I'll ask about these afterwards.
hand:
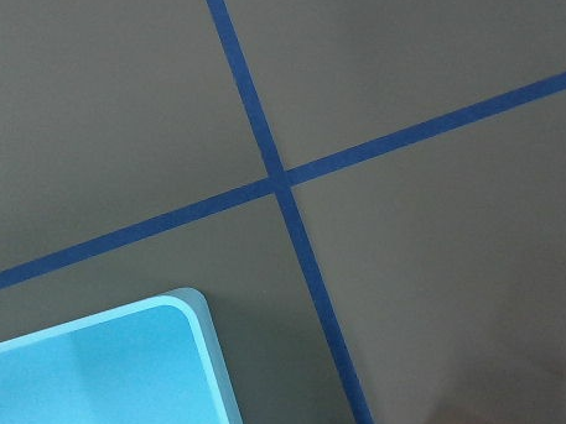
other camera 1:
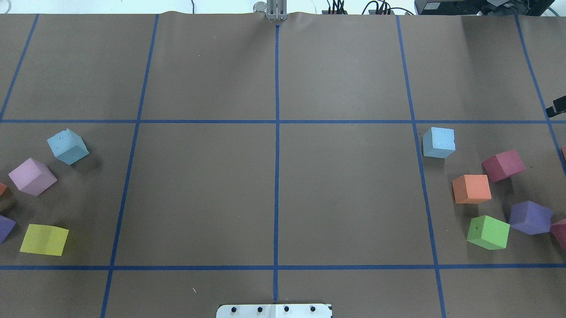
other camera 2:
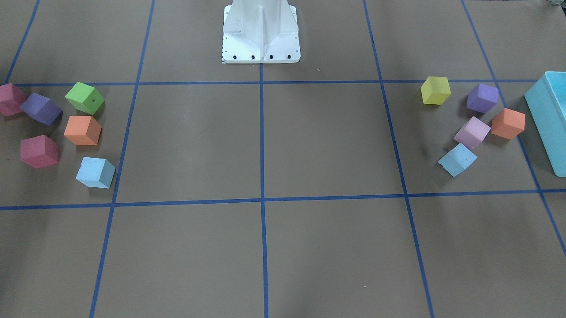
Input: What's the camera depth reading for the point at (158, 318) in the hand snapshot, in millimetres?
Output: 344
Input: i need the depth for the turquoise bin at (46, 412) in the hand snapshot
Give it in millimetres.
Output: 342
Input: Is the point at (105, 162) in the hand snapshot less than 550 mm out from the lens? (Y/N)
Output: Y
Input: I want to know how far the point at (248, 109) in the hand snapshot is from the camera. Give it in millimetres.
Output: 346
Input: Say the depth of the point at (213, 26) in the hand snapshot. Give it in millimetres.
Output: 344
